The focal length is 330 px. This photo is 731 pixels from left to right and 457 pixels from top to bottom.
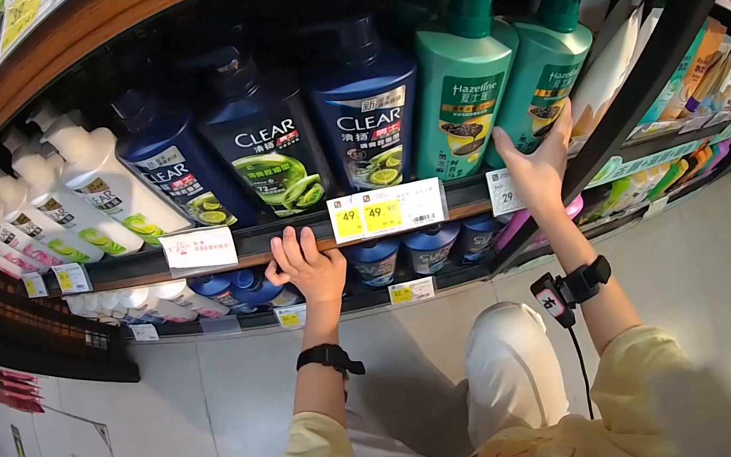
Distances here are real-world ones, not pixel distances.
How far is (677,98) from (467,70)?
41.6cm

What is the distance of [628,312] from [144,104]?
19.24 inches

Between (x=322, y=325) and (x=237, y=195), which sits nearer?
(x=237, y=195)

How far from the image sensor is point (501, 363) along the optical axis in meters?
0.41

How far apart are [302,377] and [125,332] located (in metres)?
0.66

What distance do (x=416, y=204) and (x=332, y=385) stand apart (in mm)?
223

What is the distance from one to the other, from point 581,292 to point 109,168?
0.48 meters

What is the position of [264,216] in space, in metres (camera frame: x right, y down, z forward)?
(-0.122, -0.013, 0.385)

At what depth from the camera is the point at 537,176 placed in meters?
0.30

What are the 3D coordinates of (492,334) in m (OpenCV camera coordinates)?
(0.179, 0.155, 0.428)

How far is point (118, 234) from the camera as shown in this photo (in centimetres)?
34.6

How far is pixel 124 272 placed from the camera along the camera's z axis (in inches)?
14.73

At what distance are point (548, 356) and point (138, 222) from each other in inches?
22.30

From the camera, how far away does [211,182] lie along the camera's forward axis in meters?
0.29

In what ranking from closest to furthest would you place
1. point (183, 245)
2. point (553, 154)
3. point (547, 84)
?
point (547, 84)
point (553, 154)
point (183, 245)

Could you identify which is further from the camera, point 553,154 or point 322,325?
point 322,325

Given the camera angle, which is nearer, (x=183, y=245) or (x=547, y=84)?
(x=547, y=84)

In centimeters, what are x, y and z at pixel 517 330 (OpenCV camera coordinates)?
(21.5, 15.1, 42.0)

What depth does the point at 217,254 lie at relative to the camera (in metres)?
0.36

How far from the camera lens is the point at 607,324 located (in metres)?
0.26

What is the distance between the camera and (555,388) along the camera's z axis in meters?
0.40

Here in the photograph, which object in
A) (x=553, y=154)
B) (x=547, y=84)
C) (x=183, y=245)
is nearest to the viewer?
(x=547, y=84)

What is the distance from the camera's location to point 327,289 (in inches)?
15.93
